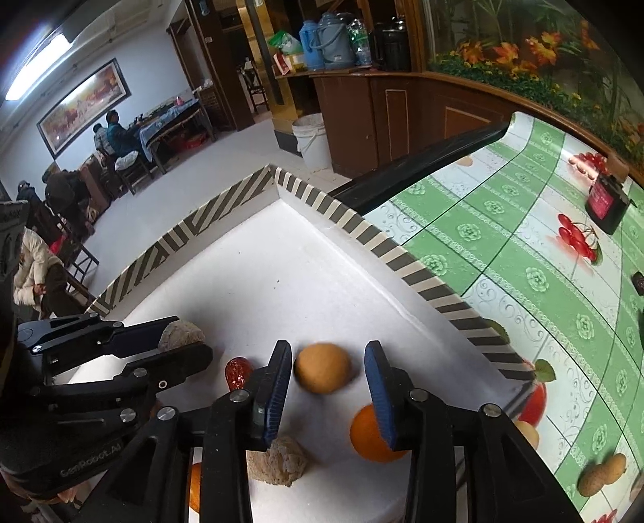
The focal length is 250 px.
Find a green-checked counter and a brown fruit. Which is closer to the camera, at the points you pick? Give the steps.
Green-checked counter: at (503, 241), depth ≈ 16.1 cm
Brown fruit: at (322, 372), depth ≈ 10.9 cm
Comparison: 10.9 < 16.1
Answer: brown fruit
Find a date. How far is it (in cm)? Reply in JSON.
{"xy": [238, 372], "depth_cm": 11.9}
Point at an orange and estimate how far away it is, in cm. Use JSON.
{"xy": [372, 437], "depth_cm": 8.9}
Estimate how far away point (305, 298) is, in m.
0.153
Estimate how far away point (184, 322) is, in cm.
13.2
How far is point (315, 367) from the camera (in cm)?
11.0
